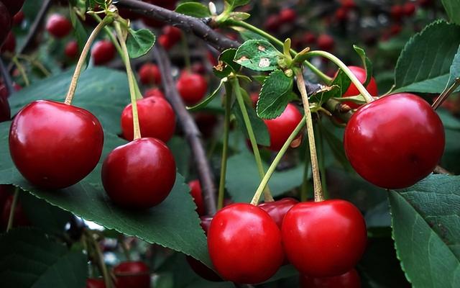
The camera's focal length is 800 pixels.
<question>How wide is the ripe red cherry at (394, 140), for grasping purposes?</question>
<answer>2.1cm</answer>
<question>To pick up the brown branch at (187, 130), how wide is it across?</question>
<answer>0.4cm</answer>
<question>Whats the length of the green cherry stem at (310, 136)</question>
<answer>3.0cm</answer>
